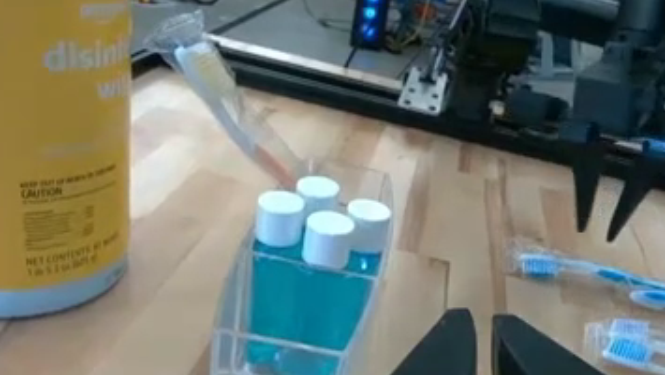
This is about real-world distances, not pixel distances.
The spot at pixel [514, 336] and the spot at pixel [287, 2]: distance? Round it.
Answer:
Around 172 inches, point to point.
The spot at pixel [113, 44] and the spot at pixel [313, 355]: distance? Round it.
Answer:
Around 7 inches, point to point.
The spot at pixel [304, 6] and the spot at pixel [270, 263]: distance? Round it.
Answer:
Around 161 inches, point to point.
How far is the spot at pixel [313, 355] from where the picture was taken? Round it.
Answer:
12 inches, roughly.
